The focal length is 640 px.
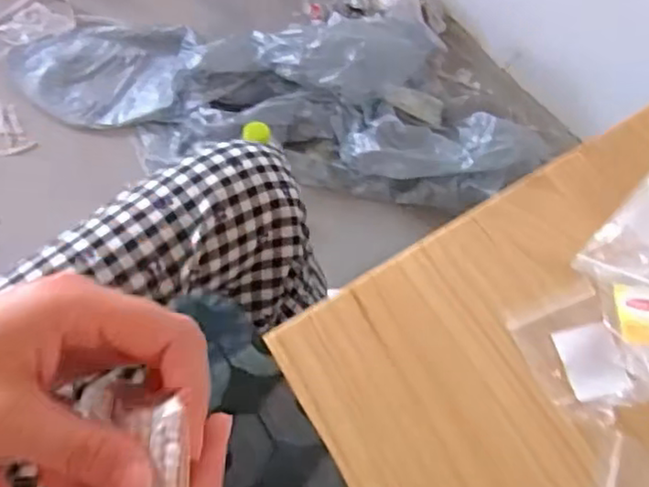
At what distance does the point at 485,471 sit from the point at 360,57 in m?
0.698

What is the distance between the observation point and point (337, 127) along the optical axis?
39.36 inches

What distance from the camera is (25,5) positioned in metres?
1.165

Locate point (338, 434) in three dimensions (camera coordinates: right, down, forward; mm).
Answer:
(10, 106, 378)

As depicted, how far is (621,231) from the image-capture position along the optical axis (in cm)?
40.8

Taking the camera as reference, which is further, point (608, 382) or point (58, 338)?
point (608, 382)

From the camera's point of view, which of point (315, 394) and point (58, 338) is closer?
point (58, 338)

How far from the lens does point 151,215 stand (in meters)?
0.426

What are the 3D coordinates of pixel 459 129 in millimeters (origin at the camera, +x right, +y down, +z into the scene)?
(212, -178, 967)

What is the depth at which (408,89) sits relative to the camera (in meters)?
0.985

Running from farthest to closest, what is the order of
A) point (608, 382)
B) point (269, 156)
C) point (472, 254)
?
point (269, 156) > point (472, 254) > point (608, 382)

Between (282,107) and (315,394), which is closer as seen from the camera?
(315,394)

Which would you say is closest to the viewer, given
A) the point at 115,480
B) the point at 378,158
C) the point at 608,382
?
the point at 115,480

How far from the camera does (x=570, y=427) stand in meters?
0.369

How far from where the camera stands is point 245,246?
448 millimetres

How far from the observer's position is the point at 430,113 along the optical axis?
981 millimetres

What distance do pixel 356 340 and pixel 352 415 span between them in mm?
43

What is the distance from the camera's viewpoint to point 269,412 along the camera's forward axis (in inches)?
14.94

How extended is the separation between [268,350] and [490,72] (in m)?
0.880

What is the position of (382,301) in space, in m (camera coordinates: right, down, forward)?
(0.038, 0.035, 0.405)

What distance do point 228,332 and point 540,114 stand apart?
33.49 inches

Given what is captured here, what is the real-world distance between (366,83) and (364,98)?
0.089ft

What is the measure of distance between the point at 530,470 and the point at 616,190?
19.5 cm
